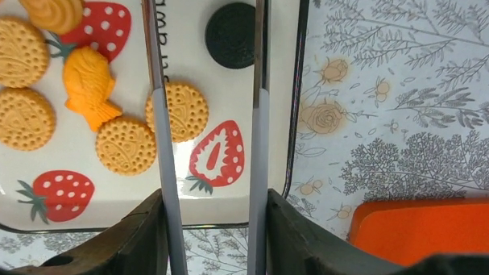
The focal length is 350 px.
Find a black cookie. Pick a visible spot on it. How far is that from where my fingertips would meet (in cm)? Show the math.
Where the fingertips would meet: pixel (216, 195), depth ≈ 14.9 cm
Black cookie: pixel (231, 33), depth ≈ 24.3 cm
Ahead = object depth − fingertip depth = 24.3 − 14.9 = 9.4 cm
Right of the fingertips ≈ 1.0 cm
Down from the fingertips ≈ -10.1 cm
Straight-line distance = √(ahead² + right² + down²) = √(9.4² + 1.0² + (-10.1)²) = 13.8 cm
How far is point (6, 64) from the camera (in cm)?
24.2
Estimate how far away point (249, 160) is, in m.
0.297
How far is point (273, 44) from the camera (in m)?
0.261
